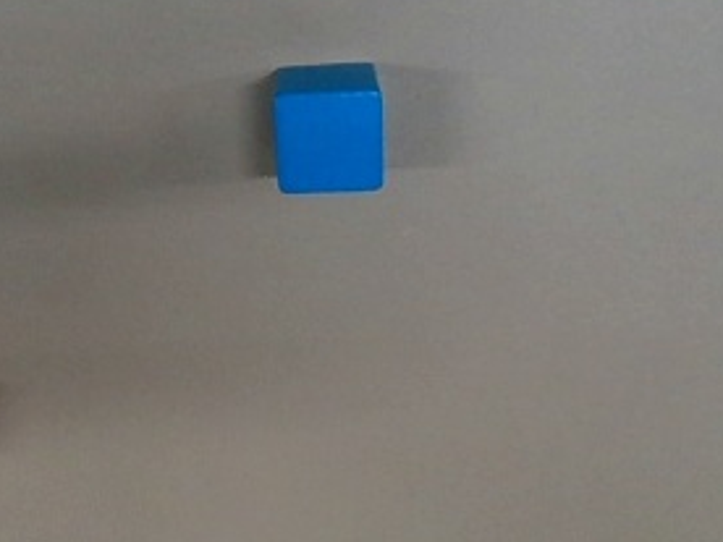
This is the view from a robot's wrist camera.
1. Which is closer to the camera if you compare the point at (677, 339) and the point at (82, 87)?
point at (82, 87)
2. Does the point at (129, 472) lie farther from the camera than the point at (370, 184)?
yes
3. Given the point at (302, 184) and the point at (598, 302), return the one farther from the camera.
point at (598, 302)
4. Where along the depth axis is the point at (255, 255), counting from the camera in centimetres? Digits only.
54.5
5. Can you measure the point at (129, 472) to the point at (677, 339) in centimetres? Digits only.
32.2
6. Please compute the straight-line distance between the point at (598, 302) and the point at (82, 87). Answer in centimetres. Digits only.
29.7
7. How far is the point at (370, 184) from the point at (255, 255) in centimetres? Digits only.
9.8
